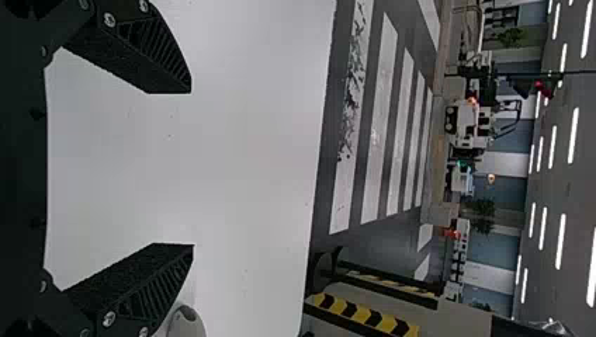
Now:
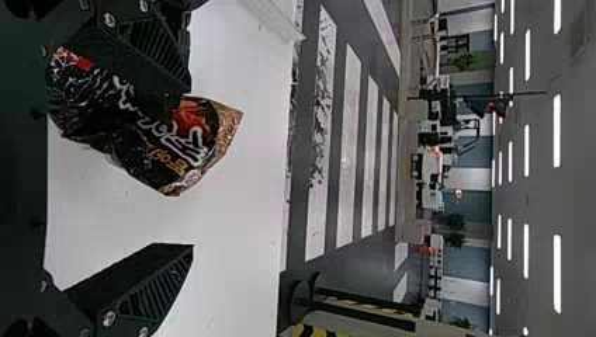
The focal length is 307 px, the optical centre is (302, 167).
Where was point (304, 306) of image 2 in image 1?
[326, 277]
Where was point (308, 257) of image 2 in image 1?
[333, 230]
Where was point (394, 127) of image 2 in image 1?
[427, 104]
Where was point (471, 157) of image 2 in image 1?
[508, 141]
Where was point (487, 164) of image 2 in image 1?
[525, 150]
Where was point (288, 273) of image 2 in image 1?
[313, 244]
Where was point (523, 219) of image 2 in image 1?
[560, 209]
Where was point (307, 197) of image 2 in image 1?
[334, 170]
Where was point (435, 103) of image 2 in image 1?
[473, 81]
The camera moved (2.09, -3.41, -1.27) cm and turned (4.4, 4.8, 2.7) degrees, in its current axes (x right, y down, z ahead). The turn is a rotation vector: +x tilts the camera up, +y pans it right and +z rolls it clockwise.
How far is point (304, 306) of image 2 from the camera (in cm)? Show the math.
Same point in image 1: (326, 277)
Lens distortion: small
With the camera's turn undone = (326, 277) rotated by (-4.4, -4.8, -2.7) degrees = (306, 303)
Parallax in y = 303 - 306 = -3 px, too small to triangulate
Depth ≈ 244.1 cm
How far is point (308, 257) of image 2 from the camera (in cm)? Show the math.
Same point in image 1: (333, 230)
Lens distortion: small
With the camera's turn undone = (333, 230) rotated by (-4.4, -4.8, -2.7) degrees = (311, 254)
Parallax in x = 311 - 308 = 3 px, too small to triangulate
Depth ≈ 262.3 cm
